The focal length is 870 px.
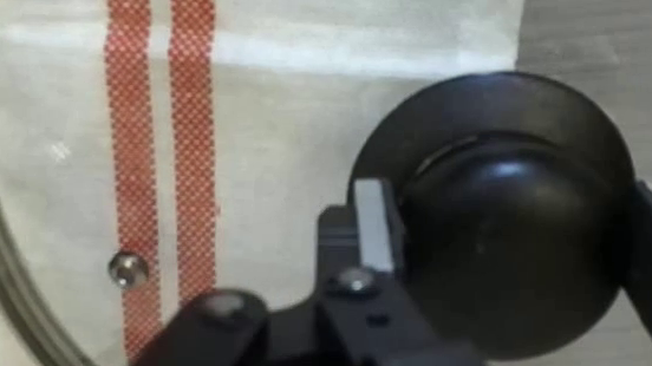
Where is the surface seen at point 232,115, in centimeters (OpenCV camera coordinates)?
(-2.3, -1.7, 21.1)

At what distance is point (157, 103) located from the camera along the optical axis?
210mm

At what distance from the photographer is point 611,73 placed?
20.5 cm

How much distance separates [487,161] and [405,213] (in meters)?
0.018

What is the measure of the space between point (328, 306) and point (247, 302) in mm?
11

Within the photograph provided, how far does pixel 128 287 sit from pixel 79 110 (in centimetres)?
5.0

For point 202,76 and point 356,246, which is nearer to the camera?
point 356,246

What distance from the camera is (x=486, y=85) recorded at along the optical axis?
0.567ft

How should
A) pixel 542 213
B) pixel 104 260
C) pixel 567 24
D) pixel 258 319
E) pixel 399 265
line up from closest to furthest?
pixel 258 319 → pixel 399 265 → pixel 542 213 → pixel 567 24 → pixel 104 260

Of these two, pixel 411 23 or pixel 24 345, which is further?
pixel 24 345

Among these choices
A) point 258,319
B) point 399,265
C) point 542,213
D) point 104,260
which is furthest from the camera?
point 104,260

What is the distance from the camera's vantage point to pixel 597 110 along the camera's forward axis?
17.2cm

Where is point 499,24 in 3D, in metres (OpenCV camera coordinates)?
(0.040, -0.037, 0.200)

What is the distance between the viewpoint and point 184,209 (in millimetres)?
222

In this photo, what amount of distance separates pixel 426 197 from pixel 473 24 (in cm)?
5.7

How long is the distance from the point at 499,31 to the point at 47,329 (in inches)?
5.51

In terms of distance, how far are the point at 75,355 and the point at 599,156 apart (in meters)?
0.149

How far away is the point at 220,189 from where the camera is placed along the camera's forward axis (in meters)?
0.220

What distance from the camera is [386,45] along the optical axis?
202 millimetres

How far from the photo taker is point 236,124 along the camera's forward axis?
0.695 feet

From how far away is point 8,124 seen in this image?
8.41 inches

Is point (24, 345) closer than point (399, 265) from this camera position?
No

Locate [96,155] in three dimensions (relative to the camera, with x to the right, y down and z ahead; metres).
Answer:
(-0.057, -0.007, 0.216)
